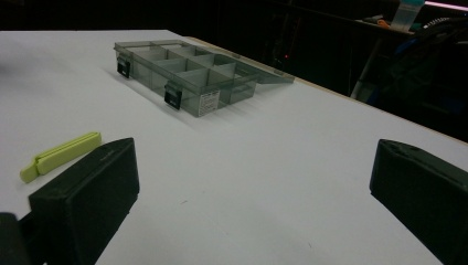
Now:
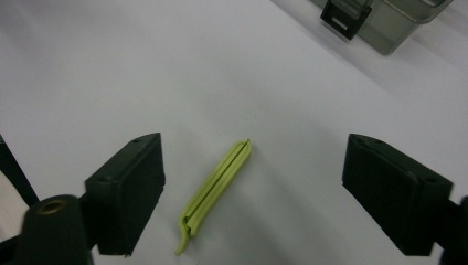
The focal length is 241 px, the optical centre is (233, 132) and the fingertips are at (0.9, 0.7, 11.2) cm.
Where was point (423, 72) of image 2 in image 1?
[215, 124]
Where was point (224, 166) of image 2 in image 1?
[78, 138]
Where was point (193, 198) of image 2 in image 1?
[49, 149]
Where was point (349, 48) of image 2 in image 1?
[178, 113]
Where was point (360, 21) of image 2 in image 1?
[178, 98]
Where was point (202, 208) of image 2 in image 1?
[53, 153]
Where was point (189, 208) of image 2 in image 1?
[43, 153]
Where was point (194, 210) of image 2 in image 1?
[46, 155]
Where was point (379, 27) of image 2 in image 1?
[192, 105]
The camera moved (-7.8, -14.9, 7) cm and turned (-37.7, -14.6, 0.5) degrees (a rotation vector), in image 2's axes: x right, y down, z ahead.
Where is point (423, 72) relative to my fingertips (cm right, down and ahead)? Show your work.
In image 1: (215, 124)
Lens distortion: small
Without the rotation = (215, 124) rotated by (37.7, 14.6, -0.5) degrees = (283, -70)
Parallax in y = -70 − 72 = -142 px
Pixels from centre = -70 − 132 = -202 px
Depth = (focal length × move down − pixels from centre × move ahead) ÷ parallax = (241 × (-14.9) − (-202) × 7) ÷ (-142) = (-3590.9 − (-1414)) ÷ (-142) = -2176.9 ÷ (-142) = 15.3 cm
Right of the camera ≈ 12.2 cm
Down from the camera ≈ -3.9 cm
From the fingertips = (right, down, depth) − fingertips = (12.2, -3.9, 15.3) − (0.9, 0.7, 11.2) = (11.3, -4.6, 4.1) cm
Is that point where the fingertips would close? no
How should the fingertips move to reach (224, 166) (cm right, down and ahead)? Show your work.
In image 1: (78, 138)
Lens distortion: small
Without the rotation = (78, 138) rotated by (37.7, 14.6, -0.5) degrees = (132, -32)
Parallax in y = -32 − 166 = -198 px
Pixels from centre = -32 − 132 = -164 px
Depth = (focal length × move down − pixels from centre × move ahead) ÷ parallax = (241 × (-14.9) − (-164) × 7) ÷ (-198) = (-3590.9 − (-1148)) ÷ (-198) = -2442.9 ÷ (-198) = 12.3 cm
Right of the camera = (x − centre x) × depth ÷ focal length = (224 − 233) × 12.3 ÷ 241 = -0.5 cm
Down from the camera = (y − centre y) × depth ÷ focal length = (166 − 132) × 12.3 ÷ 241 = 1.7 cm
From the fingertips = (right, down, depth) − fingertips = (-0.5, 1.7, 12.3) − (0.9, 0.7, 11.2) = (-1.4, 1.0, 1.1) cm
Is that point where the fingertips would close? maybe
